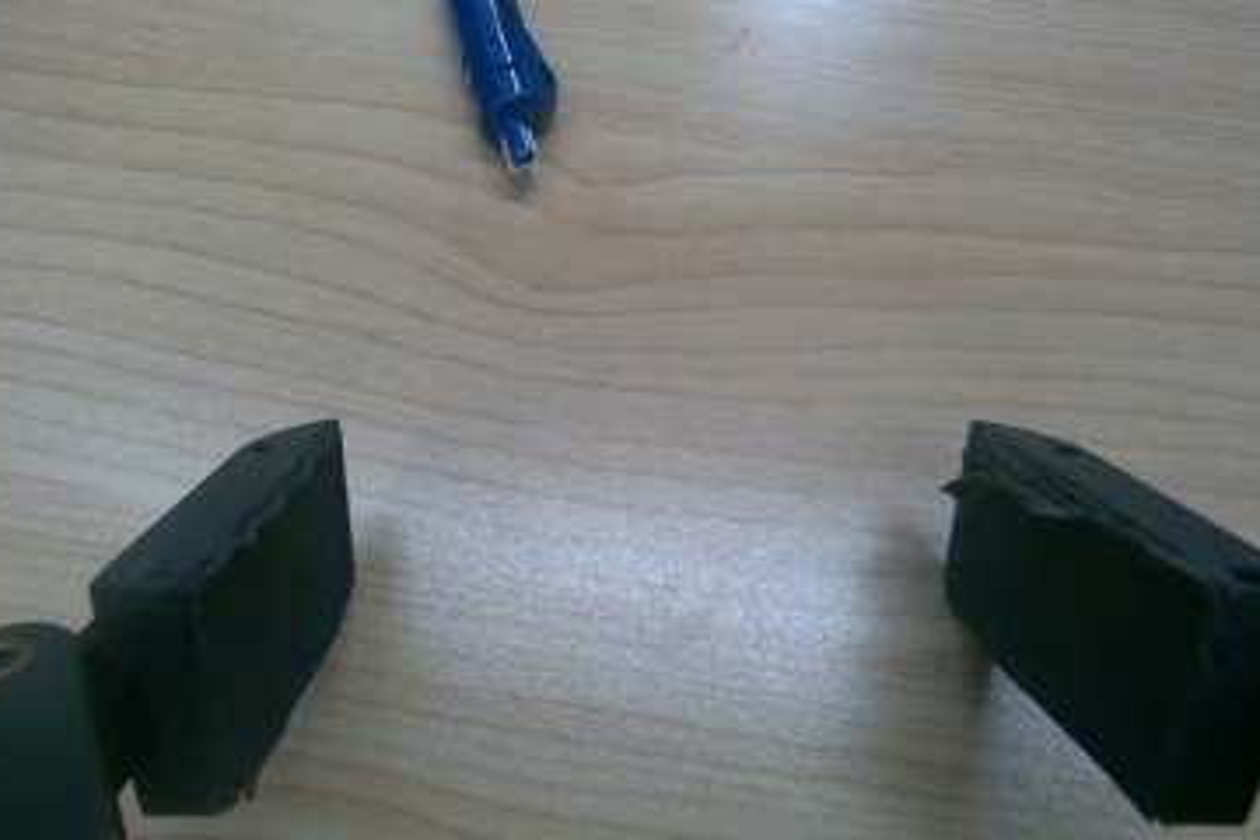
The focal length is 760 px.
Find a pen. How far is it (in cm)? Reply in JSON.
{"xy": [502, 82], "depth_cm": 13.8}
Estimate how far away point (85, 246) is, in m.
0.131
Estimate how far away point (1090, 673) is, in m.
0.069
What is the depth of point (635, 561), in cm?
10.5
